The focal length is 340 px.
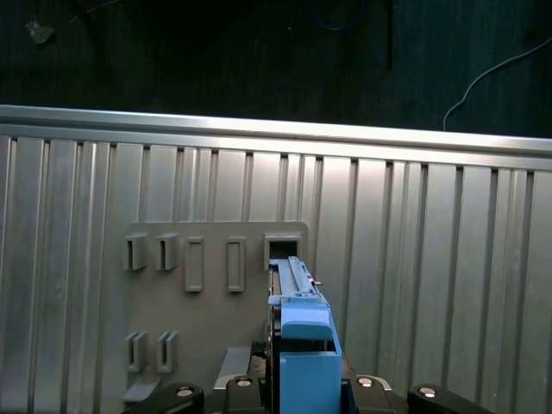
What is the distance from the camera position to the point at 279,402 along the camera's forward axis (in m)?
0.113

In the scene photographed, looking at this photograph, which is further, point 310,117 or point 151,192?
point 310,117

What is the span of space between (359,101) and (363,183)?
911 mm

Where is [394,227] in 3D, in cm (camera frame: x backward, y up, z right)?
(-38.6, -1.8, 13.4)

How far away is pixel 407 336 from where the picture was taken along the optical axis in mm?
387

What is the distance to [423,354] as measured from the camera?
386mm

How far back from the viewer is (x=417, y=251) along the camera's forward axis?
15.20 inches

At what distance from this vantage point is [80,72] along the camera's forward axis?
122.8 centimetres

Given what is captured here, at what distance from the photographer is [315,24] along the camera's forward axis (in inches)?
47.48

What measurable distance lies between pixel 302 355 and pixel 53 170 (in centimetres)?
40.1

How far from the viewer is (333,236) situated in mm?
387

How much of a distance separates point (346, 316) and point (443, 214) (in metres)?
0.161

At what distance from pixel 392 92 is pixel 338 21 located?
0.320 m

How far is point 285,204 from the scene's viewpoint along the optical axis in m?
0.388

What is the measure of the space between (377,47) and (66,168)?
1.140 meters

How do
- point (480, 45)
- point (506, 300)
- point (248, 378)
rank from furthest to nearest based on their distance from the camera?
point (480, 45) > point (506, 300) > point (248, 378)

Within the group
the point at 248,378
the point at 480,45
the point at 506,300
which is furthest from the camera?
the point at 480,45

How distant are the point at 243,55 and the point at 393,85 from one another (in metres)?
0.543

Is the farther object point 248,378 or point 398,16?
point 398,16

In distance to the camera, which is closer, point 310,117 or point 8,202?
point 8,202

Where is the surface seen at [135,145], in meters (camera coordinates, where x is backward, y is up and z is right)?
(-0.391, 0.076, -0.162)

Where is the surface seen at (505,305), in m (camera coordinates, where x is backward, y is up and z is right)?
(-0.384, -0.108, 0.261)

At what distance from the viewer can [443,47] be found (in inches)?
47.12
